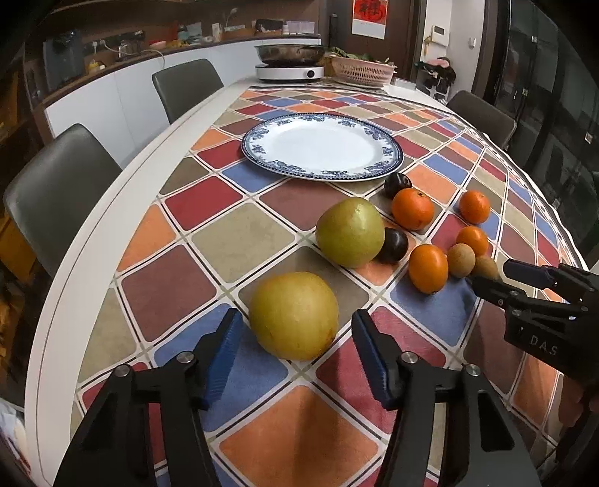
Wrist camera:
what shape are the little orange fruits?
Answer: They're roughly round, like small balls.
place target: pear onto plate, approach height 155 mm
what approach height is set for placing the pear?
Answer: The approach height is set to 155 mm.
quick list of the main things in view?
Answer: fruit, plate, pan, basket, chairs, black grippers
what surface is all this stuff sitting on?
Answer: table with a multicolored checkered cover
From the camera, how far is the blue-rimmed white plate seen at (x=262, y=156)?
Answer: The depth is 253 millimetres.
